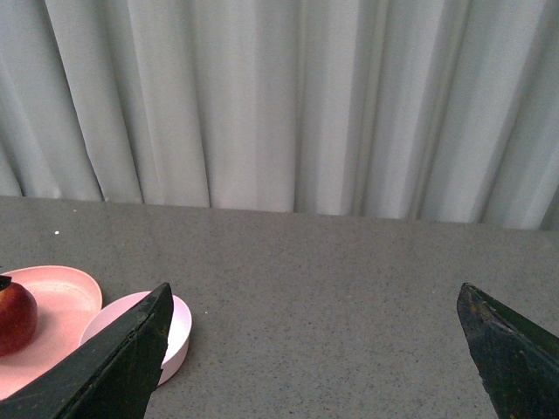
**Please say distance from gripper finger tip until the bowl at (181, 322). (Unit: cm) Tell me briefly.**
The Euclidean distance from the gripper fingertips to the bowl at (181, 322) is 36.6 centimeters.

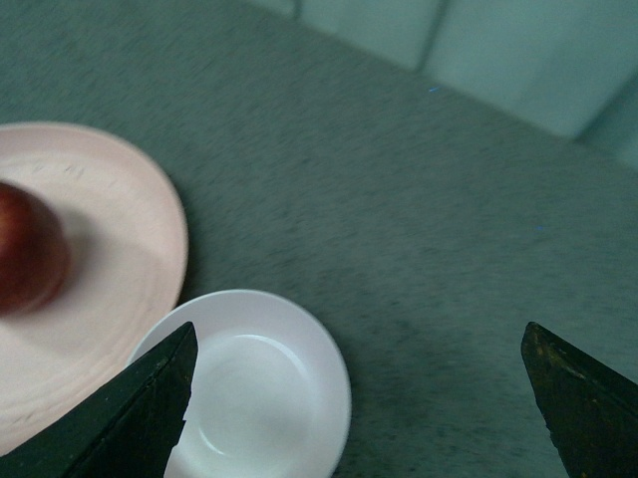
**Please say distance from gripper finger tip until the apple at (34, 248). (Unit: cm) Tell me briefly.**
The Euclidean distance from the gripper fingertips to the apple at (34, 248) is 21.3 centimeters.

